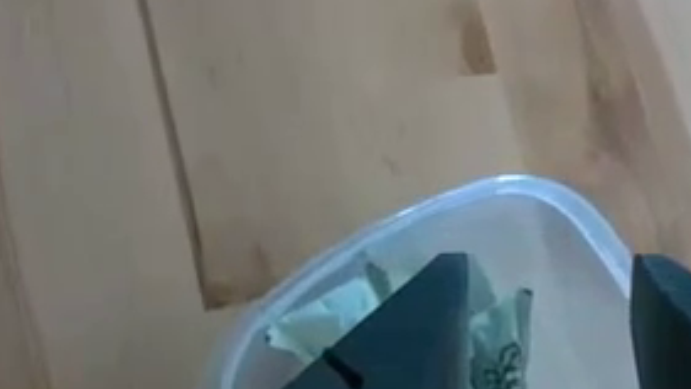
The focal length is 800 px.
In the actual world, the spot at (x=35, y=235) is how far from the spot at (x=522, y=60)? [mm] 128 mm
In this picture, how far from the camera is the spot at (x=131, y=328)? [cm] 18.3 cm
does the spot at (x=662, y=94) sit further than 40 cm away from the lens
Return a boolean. false
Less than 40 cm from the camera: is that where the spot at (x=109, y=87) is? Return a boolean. true
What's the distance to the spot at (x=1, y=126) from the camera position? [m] 0.186 m
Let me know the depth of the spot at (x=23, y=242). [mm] 182 mm
